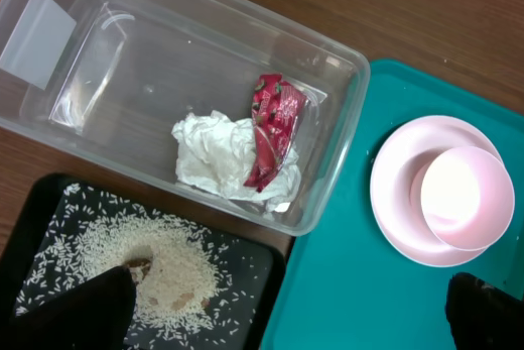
left or right of the gripper, the red wrapper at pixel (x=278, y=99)?
1) right 2) left
=> 2)
From the tips of the fingers, how far forward along the approach axis is the red wrapper?
1) 28.5 centimeters 2) 45.6 centimeters
=> 1)
